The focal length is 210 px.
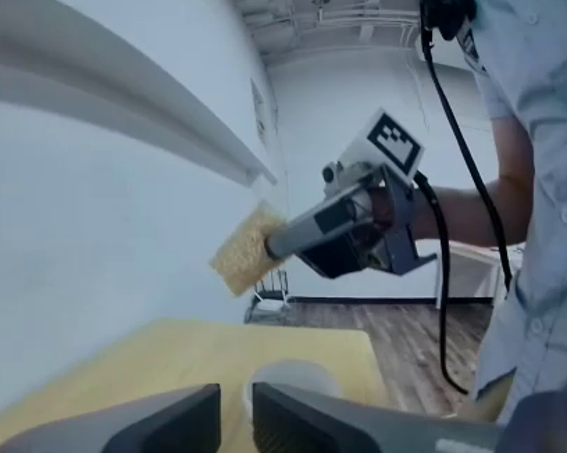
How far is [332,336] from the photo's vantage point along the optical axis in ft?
1.42

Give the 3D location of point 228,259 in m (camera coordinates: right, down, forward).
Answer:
(-0.050, 0.030, 0.188)

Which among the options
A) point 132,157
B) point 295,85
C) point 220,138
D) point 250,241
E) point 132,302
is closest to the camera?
point 250,241

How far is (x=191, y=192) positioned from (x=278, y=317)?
1018 mm

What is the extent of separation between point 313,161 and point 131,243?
210.4 centimetres

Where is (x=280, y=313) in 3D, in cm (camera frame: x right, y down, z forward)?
(-0.7, 61.6, 142.7)

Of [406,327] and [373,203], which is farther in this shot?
[406,327]

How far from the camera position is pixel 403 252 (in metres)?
0.21

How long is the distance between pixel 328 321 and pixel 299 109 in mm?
2173

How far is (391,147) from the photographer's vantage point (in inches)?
7.80

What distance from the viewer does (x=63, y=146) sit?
0.31 m

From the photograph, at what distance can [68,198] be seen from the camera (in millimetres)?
321

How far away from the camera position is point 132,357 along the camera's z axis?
0.33m

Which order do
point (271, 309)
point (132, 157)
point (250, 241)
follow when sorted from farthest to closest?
point (271, 309)
point (132, 157)
point (250, 241)

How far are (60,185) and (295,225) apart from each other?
50.6 centimetres

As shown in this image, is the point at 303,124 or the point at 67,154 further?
the point at 303,124

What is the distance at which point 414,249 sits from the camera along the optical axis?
0.691ft

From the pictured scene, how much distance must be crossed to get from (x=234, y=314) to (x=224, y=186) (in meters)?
0.85

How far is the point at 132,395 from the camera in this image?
0.708ft

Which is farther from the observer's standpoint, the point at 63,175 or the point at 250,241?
the point at 63,175

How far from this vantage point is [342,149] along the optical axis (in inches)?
89.86

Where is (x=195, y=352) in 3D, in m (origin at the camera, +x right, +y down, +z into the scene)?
(-0.184, 0.273, 0.371)

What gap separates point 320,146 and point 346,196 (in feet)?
7.54
